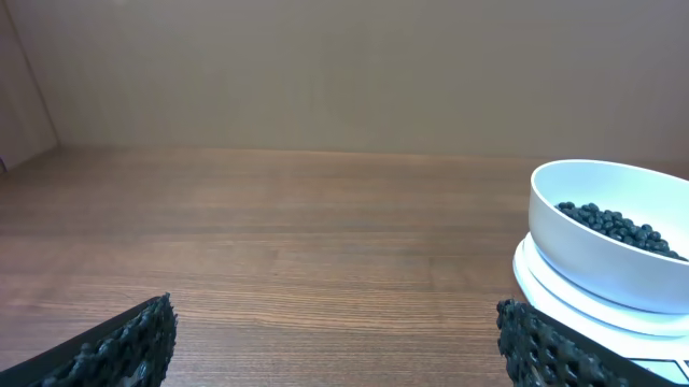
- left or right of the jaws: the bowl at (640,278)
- Aligning the TCP with the bowl at (640,278) requires a shift to the right.
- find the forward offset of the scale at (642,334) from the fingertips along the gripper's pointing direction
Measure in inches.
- The forward offset of the scale at (642,334) from the gripper's fingertips along the gripper's pointing direction is 4.8 in.
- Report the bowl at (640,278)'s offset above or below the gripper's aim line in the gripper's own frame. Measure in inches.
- The up/down move of the end effector in its own frame that lines it up with the bowl at (640,278) is 3.4 in down.
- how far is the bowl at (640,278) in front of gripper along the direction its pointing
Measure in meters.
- Ignoring sideways offset, the bowl at (640,278) is ahead of the fingertips along the approach axis by 0.118 m.
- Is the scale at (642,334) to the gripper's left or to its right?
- In this image, the scale at (642,334) sits on the gripper's right.
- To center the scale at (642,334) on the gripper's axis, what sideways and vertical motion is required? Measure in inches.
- To line the gripper up with the scale at (642,334) in its own frame, it should move 9.0 in right and 5.6 in down.
